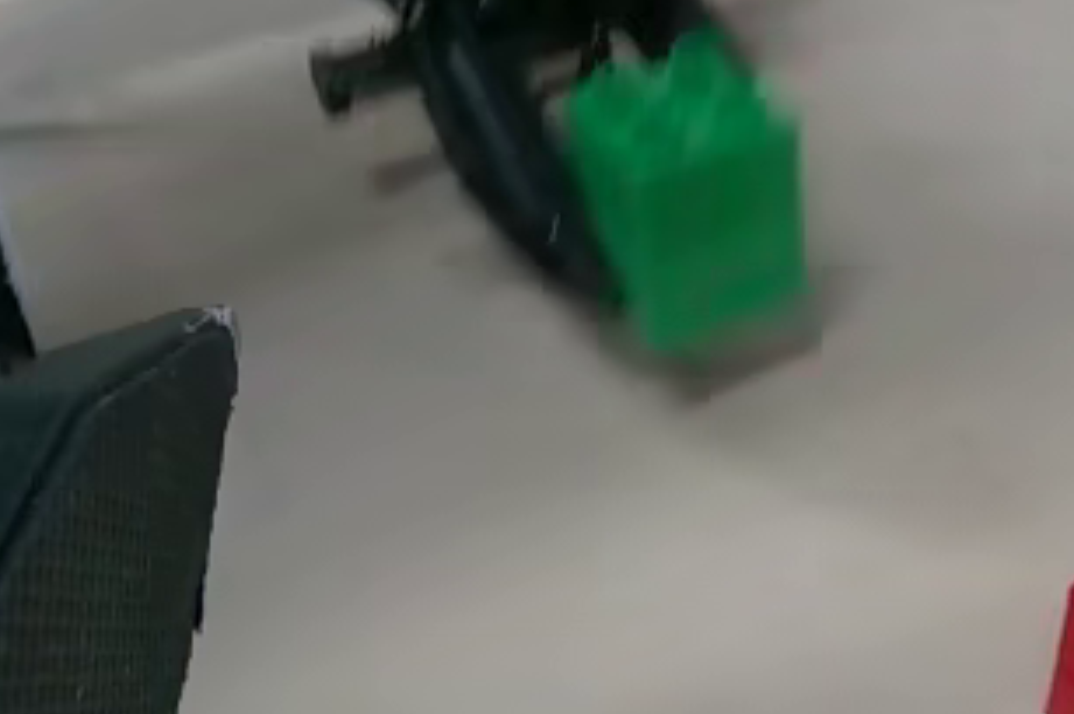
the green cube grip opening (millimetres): 36
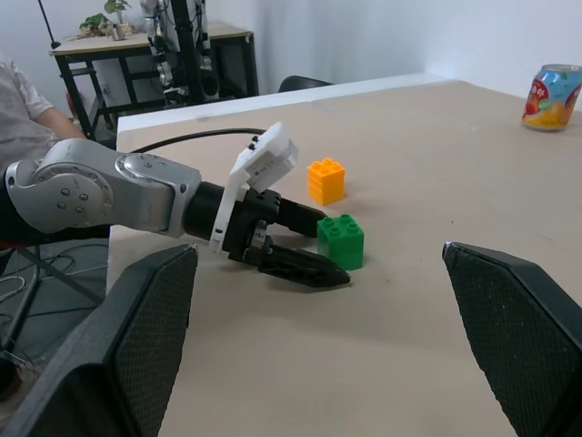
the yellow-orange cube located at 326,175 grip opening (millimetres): 39
